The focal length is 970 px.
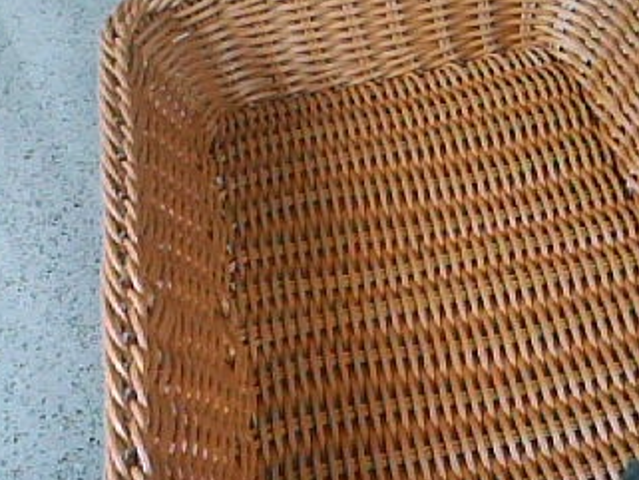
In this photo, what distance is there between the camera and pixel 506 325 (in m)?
0.361

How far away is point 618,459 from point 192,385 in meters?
0.144

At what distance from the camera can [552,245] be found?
382 millimetres

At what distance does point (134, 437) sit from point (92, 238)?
16.7 cm

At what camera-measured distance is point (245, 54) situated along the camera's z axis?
0.455m

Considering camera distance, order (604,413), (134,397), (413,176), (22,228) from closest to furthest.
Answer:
(134,397)
(604,413)
(413,176)
(22,228)

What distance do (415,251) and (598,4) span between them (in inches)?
5.61

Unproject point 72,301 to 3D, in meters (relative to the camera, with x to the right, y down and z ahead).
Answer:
(-0.103, 0.026, 0.414)

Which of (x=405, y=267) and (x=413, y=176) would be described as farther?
(x=413, y=176)

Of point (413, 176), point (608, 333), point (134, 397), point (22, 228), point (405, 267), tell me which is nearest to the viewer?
point (134, 397)

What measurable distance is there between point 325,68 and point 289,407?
0.587ft

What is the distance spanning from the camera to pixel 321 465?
1.086 ft

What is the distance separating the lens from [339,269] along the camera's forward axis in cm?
38.8

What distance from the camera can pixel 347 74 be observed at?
0.462 m

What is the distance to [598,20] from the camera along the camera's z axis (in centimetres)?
42.9

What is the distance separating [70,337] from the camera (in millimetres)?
401

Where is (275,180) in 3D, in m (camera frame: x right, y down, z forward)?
(-0.019, -0.026, 0.425)

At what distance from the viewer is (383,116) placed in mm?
445

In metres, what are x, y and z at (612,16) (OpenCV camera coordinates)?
(0.125, -0.095, 0.420)

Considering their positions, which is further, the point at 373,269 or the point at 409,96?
the point at 409,96

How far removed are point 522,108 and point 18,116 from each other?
24.9 centimetres

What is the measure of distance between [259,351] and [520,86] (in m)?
0.176
